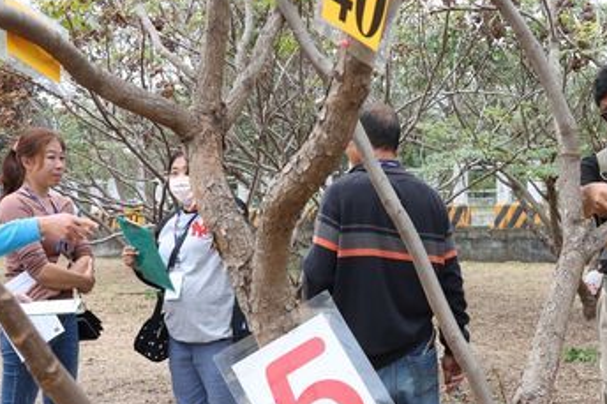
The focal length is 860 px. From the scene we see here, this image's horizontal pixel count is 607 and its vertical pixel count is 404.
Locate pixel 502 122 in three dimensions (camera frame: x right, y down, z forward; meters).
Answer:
(1.87, -0.75, 7.96)

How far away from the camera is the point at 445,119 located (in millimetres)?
9533

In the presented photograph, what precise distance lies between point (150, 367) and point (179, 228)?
3.60 m

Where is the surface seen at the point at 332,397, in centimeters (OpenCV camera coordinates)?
(7, 44, 194)

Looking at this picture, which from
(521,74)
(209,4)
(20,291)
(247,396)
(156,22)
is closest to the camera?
(247,396)

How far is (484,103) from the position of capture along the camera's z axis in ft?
31.4

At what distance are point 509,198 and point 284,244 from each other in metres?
19.6

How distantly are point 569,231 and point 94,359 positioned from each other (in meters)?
6.54

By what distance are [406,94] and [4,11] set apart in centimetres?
868

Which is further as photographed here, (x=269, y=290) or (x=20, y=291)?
(x=20, y=291)

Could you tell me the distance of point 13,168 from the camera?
3961 millimetres

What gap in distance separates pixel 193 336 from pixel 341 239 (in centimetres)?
116

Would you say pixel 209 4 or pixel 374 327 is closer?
pixel 209 4

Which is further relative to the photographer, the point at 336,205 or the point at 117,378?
the point at 117,378

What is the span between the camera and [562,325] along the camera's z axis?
2.08m

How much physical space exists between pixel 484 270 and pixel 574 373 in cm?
960

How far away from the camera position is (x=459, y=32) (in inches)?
298

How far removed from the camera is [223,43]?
86.1 inches

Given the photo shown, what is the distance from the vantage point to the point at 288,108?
704 centimetres

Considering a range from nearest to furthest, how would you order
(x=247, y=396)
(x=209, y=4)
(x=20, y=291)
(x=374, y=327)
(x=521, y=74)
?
(x=247, y=396) → (x=209, y=4) → (x=374, y=327) → (x=20, y=291) → (x=521, y=74)

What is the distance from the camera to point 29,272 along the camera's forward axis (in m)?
3.66

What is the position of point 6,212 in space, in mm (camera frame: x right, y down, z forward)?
(-1220, 45, 3699)

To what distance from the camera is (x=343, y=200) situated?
3109 millimetres
